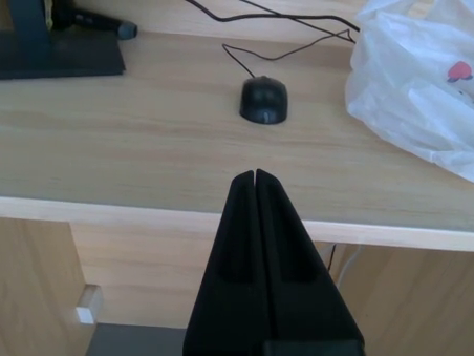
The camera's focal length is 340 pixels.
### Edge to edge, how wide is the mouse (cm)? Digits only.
5.1

